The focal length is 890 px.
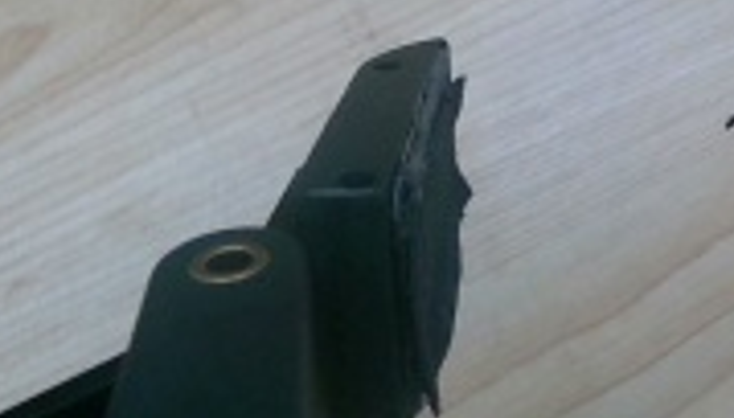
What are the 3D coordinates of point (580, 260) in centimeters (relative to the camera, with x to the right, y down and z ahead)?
(4.2, 1.0, 17.4)

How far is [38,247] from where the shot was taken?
19.3 centimetres

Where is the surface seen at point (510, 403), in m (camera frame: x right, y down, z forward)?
(0.027, 0.036, 0.169)

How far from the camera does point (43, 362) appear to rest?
185mm

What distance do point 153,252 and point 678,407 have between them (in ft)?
0.349

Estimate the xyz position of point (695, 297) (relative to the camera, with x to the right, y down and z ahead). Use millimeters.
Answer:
(64, 18, 168)

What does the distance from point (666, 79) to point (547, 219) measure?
4.1 cm

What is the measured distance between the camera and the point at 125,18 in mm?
207

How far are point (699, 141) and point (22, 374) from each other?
0.139m

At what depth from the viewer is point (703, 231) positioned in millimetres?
172

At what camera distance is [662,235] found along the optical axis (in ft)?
0.568

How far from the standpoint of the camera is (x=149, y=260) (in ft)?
0.619

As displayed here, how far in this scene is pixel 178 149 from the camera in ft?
0.640

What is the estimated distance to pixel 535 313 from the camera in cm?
17.3

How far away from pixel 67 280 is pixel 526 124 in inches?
3.75

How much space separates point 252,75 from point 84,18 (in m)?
0.041

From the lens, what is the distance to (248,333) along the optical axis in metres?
0.072
